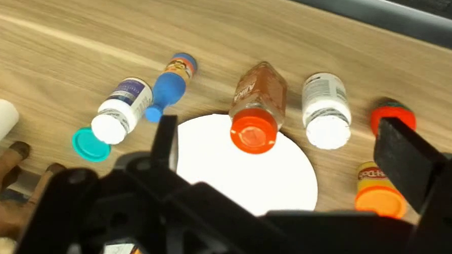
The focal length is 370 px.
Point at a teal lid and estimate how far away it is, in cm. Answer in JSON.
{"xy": [91, 148], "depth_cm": 47.2}
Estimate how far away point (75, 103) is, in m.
0.512
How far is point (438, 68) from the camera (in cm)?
38.0
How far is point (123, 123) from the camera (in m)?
0.404
